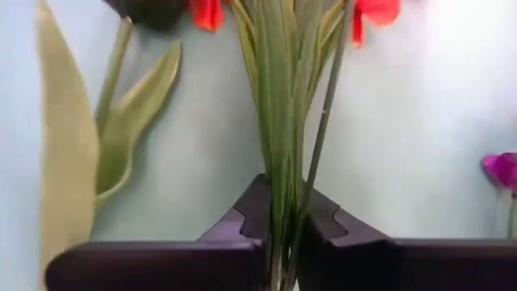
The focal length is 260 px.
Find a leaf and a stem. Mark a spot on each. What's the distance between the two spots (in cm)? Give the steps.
Leaf: at (133, 112), depth ≈ 11.2 cm
Stem: at (126, 24), depth ≈ 11.8 cm
Offset in the image plane ≈ 4.1 cm
Depth offset = 11.8 - 11.2 = 0.6 cm
Distance = sqrt(offset in the image plane^2 + depth offset^2) = sqrt(4.1^2 + 0.6^2) = 4.1 cm
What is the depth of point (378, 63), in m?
0.13
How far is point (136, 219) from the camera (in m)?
0.11
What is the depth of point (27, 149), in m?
0.11
